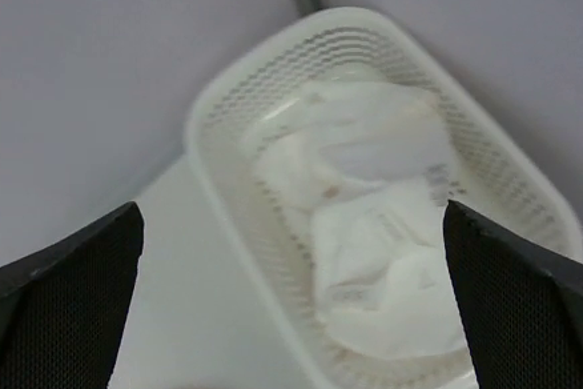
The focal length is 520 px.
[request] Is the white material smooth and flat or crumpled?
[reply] Crumpled
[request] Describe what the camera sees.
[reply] A blurry view from above shows a white plastic basket with perforated sides, holding some crumpled white material. It sits on a pale surface with a greyish area around it. Two dark textured gripper fingers reach in from the lower left and lower right.
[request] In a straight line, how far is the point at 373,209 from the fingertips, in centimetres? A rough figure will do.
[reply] 31
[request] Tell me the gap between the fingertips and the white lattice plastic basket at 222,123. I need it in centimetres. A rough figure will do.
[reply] 40
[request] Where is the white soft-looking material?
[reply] It is inside the white plastic basket.
